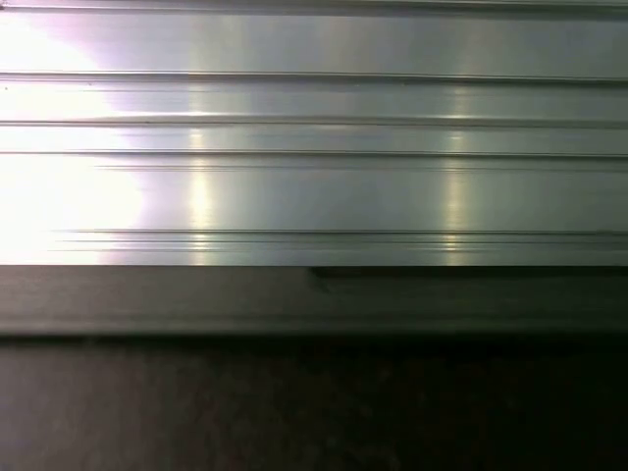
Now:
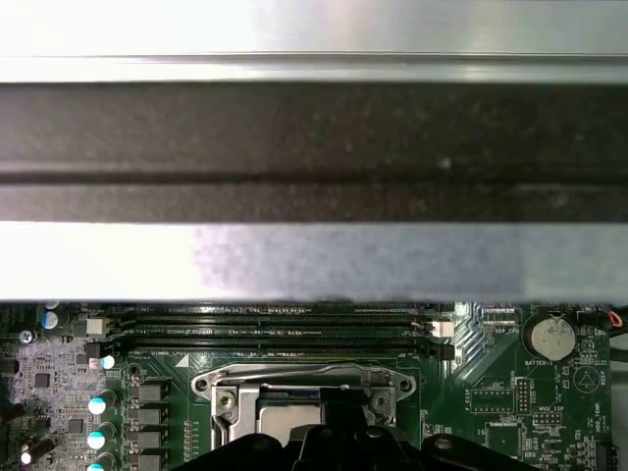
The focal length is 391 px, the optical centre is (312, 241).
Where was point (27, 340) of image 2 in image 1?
out of view
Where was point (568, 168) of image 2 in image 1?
moved
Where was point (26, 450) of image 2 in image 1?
out of view
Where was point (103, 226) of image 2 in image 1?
out of view
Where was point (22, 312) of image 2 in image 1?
out of view
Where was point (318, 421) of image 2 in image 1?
out of view
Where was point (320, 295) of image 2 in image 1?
out of view
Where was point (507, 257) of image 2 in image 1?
out of view
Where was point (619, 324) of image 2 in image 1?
out of view
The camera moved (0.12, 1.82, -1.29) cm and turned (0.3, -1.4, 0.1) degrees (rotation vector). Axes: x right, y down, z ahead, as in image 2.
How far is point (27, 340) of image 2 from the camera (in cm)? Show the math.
Same point in image 1: out of view, so can't triangulate
Depth ≈ 18.0 cm
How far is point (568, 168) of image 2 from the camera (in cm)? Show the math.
Same point in image 1: it moved, so can't triangulate
Depth ≈ 3.2 cm
